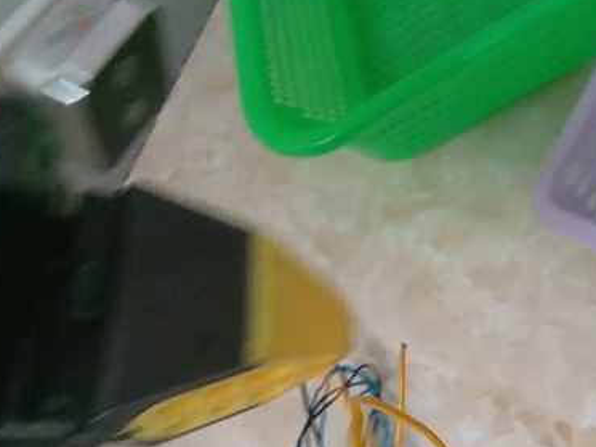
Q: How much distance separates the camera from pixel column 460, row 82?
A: 0.345 m.
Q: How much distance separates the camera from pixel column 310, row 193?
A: 0.484 m.
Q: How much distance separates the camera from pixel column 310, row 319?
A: 0.161 m.
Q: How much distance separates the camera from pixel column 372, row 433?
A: 0.374 m.
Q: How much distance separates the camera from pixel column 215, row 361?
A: 0.143 m.
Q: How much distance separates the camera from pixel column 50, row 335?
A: 0.153 m.
